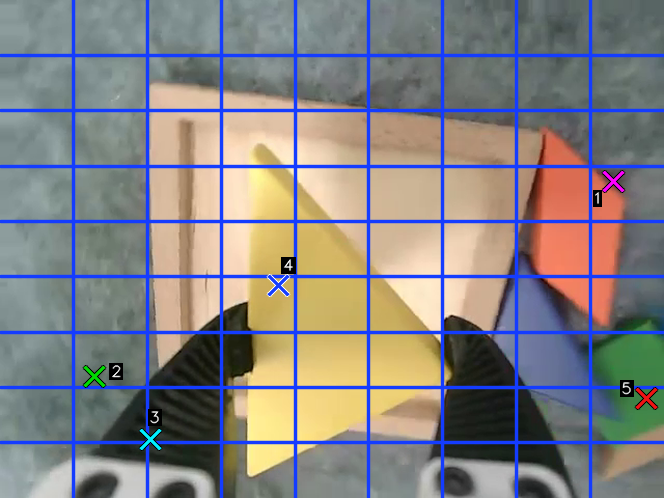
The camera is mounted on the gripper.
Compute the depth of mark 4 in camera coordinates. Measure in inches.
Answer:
Somewhere near 4.1 inches.
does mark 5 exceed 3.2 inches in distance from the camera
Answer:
Yes
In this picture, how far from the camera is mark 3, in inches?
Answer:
Somewhere near 3.1 inches.
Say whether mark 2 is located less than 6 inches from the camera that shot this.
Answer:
No
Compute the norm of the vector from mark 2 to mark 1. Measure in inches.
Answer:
It's about 8.1 inches.
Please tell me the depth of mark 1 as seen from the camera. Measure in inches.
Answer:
Looks like 5.9 inches.
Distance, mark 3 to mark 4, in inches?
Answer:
Around 1.6 inches.
